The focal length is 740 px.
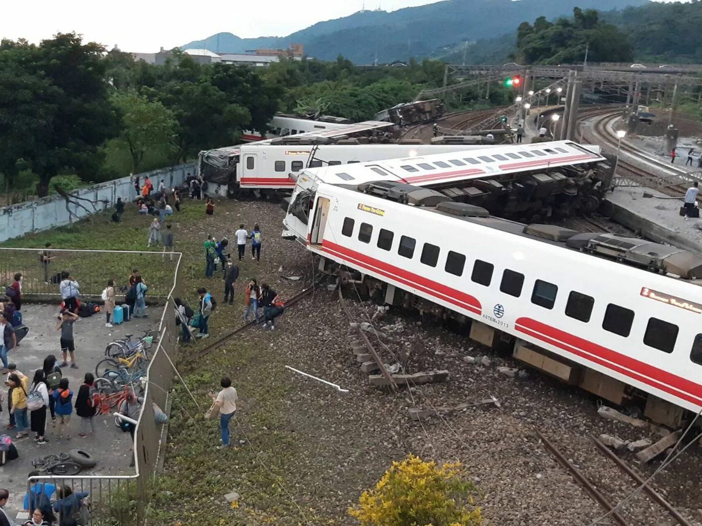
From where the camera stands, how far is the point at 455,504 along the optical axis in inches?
258

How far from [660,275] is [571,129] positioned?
25212mm

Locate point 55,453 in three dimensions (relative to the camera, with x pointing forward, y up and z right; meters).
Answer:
(11.20, -2.91, -4.52)

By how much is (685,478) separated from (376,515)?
21.8 ft

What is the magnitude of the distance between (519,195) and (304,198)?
840cm

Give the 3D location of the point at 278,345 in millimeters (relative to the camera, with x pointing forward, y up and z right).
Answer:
(16164, -1813, -1587)

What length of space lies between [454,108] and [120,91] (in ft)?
103

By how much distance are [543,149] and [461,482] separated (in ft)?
71.9

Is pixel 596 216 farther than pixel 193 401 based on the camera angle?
Yes

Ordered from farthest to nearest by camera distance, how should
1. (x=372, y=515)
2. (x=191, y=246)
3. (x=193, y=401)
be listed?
1. (x=191, y=246)
2. (x=193, y=401)
3. (x=372, y=515)

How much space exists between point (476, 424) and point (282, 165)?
20.7m

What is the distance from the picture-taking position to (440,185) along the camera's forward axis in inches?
919

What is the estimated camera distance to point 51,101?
27337 mm

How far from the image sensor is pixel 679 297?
11.4 meters

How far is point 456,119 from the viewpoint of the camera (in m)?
55.8

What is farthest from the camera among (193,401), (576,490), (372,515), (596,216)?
(596,216)

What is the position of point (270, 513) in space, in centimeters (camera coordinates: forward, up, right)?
(1005, -343, -110)

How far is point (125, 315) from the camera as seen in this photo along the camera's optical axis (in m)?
17.0

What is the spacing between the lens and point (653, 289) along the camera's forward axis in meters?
11.8

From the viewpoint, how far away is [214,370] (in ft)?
48.1

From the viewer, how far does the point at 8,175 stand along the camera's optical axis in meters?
27.8

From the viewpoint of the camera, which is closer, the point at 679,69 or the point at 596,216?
the point at 596,216

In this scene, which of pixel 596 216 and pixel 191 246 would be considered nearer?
pixel 191 246
